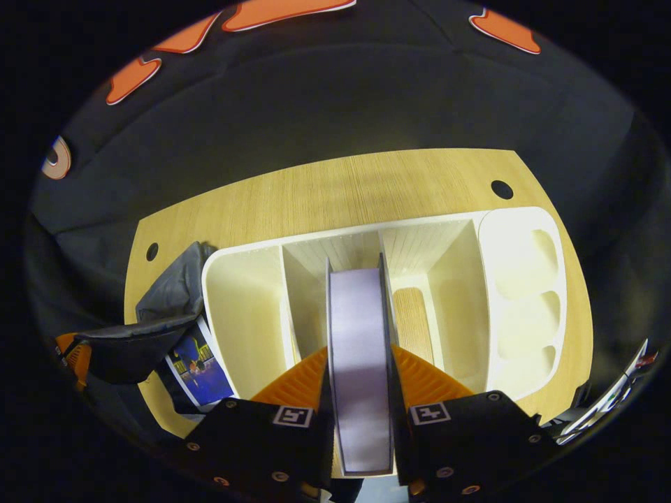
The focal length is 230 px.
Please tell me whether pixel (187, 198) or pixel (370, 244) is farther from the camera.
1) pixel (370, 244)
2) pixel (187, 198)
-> 2
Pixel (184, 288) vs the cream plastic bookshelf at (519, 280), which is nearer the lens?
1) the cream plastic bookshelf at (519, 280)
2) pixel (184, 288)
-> 1
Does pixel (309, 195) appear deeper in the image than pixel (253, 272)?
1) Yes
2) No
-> 1
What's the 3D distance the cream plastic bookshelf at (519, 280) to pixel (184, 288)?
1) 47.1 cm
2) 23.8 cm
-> 1
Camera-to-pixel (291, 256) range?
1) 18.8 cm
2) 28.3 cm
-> 1
